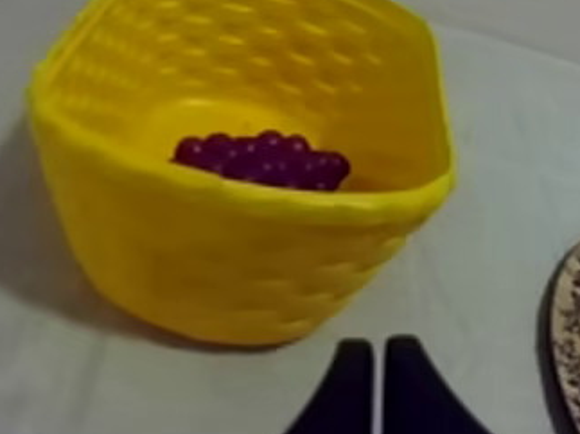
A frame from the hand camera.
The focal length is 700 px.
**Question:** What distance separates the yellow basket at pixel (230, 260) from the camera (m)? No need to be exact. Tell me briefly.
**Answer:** 0.28m or so.

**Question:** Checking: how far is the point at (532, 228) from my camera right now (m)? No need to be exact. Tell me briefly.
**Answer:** Close to 0.46m.

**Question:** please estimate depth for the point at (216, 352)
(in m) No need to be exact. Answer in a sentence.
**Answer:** It's roughly 0.34m from the lens.

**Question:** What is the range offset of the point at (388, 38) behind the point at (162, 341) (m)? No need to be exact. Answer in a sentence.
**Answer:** My estimate is 0.09m.

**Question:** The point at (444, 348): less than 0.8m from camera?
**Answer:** yes

